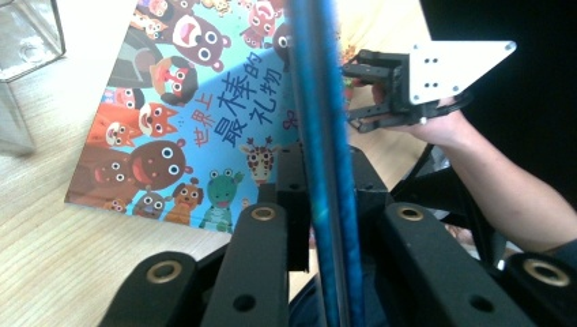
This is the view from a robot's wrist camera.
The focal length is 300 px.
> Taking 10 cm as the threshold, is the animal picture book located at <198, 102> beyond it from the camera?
yes
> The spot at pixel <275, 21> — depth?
The camera is 32.1 cm from the spot at pixel <275, 21>.
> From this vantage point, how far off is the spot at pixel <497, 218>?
Roughly 40.8 cm.
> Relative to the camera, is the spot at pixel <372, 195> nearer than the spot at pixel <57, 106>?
yes
